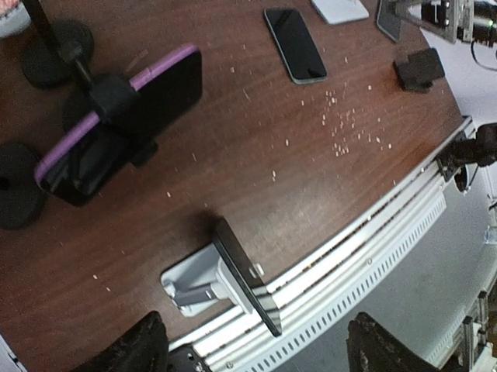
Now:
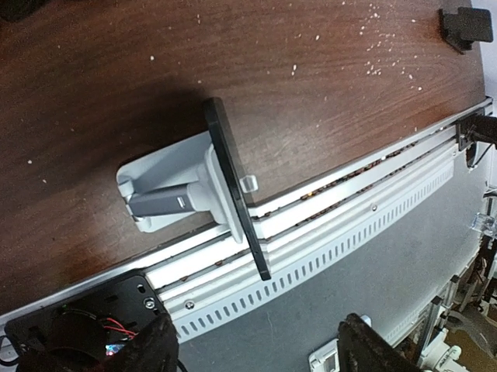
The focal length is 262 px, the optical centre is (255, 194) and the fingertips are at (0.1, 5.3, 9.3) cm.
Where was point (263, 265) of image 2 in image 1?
[273, 327]
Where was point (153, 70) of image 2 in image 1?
[171, 203]
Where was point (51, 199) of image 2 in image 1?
[114, 301]
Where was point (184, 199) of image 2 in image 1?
[210, 292]
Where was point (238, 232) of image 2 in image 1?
[248, 309]
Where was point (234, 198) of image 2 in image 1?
[242, 286]
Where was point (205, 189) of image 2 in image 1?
[222, 284]
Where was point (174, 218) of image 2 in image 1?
[206, 305]
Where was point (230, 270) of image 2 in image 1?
[257, 335]
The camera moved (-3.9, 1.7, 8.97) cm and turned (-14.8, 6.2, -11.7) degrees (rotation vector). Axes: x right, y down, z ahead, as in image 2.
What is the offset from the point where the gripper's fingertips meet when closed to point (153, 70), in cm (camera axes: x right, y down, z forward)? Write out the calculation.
In image 1: (171, 203)
Lens distortion: too large to triangulate
Depth by eye ≈ 19.6 cm
Right of the camera ≈ -8.8 cm
Down from the camera ≈ -10.7 cm
Offset = (right, down, depth) − fingertips = (-8.8, -10.7, 19.6) − (0.1, 5.3, 9.3) = (-8.9, -16.0, 10.3) cm
Between the fingers? no
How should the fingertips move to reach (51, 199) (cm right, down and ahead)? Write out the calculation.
In image 1: (114, 301)
Lens distortion: too large to triangulate
Depth by eye ≈ 18.5 cm
Right of the camera ≈ -18.2 cm
Down from the camera ≈ 0.5 cm
Offset = (right, down, depth) − fingertips = (-18.2, 0.5, 18.5) − (0.1, 5.3, 9.3) = (-18.3, -4.8, 9.2) cm
Between the fingers? no
